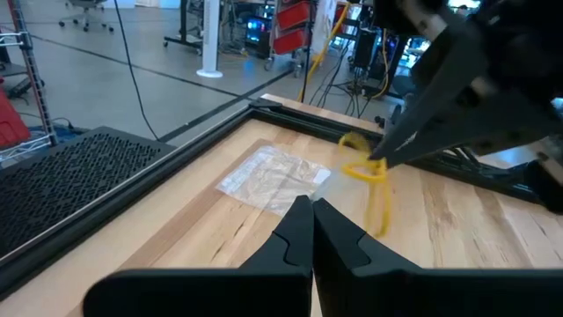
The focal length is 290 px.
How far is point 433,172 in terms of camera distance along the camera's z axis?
0.541 meters

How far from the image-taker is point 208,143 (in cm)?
47.9

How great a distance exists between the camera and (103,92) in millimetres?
2393

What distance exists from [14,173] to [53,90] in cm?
225.4

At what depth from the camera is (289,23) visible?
3.337 m

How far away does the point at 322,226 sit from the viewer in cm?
8.0

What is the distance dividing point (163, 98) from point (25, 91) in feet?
3.143

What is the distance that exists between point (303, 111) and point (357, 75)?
3137 millimetres

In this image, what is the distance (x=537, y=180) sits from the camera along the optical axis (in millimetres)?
177

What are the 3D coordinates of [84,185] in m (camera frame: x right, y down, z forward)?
(-0.400, 0.048, 0.567)

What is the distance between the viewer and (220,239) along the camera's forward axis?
31.9 centimetres

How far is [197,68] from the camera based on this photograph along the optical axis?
11.191ft

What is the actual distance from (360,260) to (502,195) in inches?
23.35

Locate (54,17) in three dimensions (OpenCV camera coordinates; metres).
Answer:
(-3.182, -2.002, 3.923)

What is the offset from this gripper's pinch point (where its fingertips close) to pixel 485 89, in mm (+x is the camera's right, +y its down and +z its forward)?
(97, -57, 41)

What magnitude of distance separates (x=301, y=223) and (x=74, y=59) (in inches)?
150.40

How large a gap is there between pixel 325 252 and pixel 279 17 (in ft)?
12.099

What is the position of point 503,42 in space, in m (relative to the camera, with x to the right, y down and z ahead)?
(0.114, -0.062, 0.147)

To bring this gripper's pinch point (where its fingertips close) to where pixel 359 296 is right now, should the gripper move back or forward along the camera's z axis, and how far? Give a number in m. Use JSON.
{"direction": "back", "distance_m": 0.055}

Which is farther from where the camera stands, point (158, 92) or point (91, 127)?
point (158, 92)

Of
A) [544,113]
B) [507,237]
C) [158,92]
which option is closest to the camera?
[544,113]

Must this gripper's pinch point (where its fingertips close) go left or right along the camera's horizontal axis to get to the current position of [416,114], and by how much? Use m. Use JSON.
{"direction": "right", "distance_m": 0.062}

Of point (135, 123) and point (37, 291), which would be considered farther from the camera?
point (135, 123)

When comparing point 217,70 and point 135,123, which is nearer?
point 135,123

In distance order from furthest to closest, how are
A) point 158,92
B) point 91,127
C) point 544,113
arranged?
point 158,92
point 91,127
point 544,113

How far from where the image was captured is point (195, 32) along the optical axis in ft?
12.598

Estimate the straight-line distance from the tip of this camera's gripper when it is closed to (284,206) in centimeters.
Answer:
28.0
